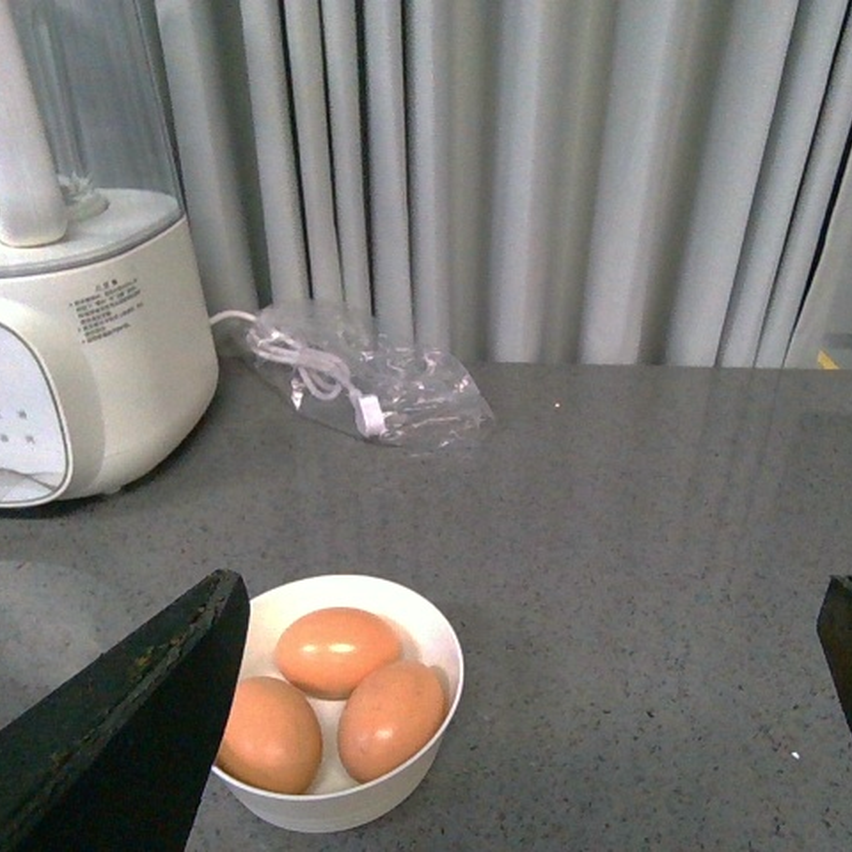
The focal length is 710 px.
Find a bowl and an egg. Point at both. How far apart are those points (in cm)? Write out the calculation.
Bowl: at (339, 803), depth ≈ 26.8 cm
Egg: at (272, 737), depth ≈ 28.4 cm
Gap in the image plane ≈ 3.5 cm
Depth gap = 28.4 - 26.8 = 1.6 cm
Straight-line distance = √(gap in the image plane² + depth gap²) = √(3.5² + 1.6²) = 3.8 cm
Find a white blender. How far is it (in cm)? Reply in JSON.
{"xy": [59, 368], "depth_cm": 40.5}
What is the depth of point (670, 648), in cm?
38.0
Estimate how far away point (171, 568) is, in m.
0.431
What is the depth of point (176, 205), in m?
0.500
